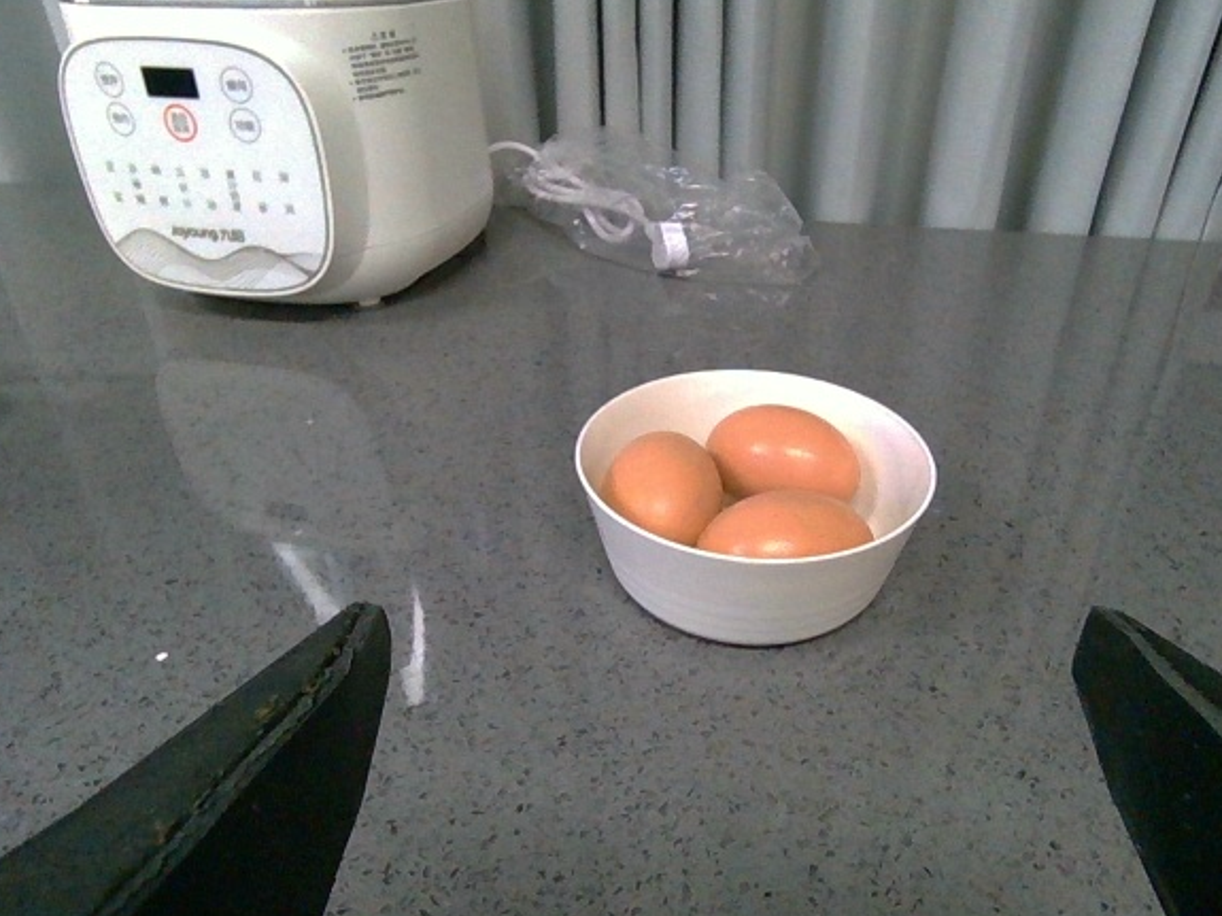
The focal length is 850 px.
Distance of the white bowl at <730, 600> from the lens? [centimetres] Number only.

24.9

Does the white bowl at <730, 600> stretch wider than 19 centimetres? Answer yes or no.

no

